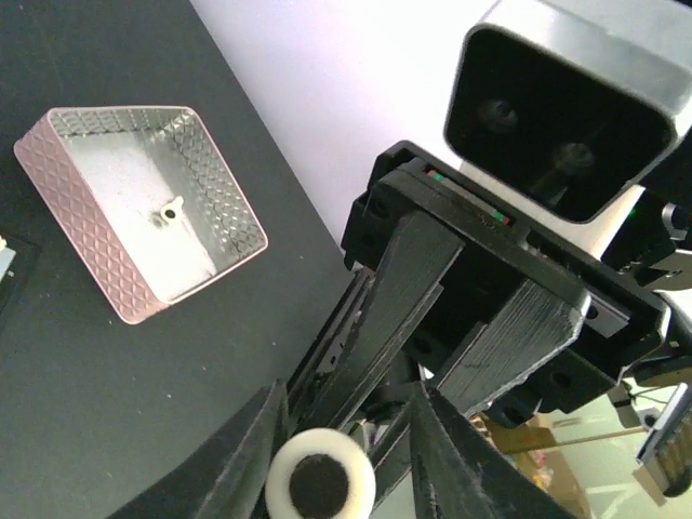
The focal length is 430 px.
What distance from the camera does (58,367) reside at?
29.5 cm

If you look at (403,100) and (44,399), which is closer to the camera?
(44,399)

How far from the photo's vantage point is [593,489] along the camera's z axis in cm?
305.8

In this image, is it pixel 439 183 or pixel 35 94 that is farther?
pixel 35 94

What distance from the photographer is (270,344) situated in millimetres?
490

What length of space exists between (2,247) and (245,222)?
23.4cm

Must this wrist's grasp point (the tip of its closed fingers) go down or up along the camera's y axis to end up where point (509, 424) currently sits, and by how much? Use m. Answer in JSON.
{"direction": "down", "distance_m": 0.026}

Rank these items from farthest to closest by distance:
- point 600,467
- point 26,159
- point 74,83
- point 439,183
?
point 600,467, point 74,83, point 26,159, point 439,183

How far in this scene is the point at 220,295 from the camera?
0.450 meters

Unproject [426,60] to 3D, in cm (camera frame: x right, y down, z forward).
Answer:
(11.3, -29.1, 60.7)

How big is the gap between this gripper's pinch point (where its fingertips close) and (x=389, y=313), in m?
0.027

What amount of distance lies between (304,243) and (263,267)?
116mm

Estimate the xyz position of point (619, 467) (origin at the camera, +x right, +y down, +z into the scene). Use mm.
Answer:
(1897, 1436, 2932)

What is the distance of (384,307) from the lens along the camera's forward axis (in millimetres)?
111

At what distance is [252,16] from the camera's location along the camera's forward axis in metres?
0.651

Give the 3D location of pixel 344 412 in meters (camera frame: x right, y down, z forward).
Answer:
(-0.001, 0.036, 0.102)

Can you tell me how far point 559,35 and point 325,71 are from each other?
25.03 inches

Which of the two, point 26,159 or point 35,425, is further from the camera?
point 26,159

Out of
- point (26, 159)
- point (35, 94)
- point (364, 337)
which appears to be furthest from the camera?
point (35, 94)

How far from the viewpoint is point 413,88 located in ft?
2.058

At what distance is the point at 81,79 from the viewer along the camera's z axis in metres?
0.401

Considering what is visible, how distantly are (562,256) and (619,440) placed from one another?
347.6cm

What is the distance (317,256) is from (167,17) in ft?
1.250

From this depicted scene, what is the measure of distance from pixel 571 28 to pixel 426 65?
592 millimetres

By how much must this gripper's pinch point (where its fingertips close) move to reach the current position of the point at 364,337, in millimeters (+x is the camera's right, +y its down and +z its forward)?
(4, -14, 12)

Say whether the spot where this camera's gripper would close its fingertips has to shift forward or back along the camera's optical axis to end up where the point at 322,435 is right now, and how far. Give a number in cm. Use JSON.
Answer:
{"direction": "back", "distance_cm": 1.9}

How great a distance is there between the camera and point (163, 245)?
41.1cm
